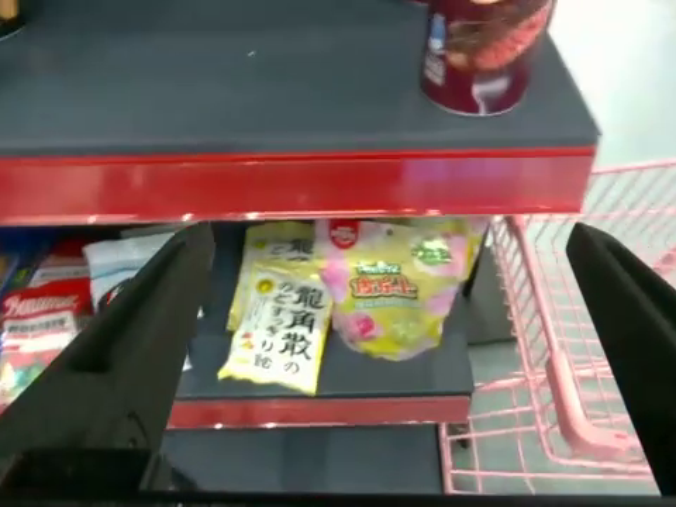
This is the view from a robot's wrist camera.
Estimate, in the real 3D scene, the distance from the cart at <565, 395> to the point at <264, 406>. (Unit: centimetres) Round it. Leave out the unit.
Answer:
37
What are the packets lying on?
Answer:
Shelf
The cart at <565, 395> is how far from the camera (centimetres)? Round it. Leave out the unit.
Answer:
38
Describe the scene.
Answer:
A dark gripper reaches toward dark shelves with red edges. The lower shelf holds colorful packets, some with Japanese writing, and a dark red can stands on the shelf above. A pink wire cart or basket is on the right.
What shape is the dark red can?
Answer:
Cylindrical
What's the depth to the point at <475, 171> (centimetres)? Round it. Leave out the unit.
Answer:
26
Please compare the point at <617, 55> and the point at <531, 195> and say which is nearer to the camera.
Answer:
point at <531, 195>
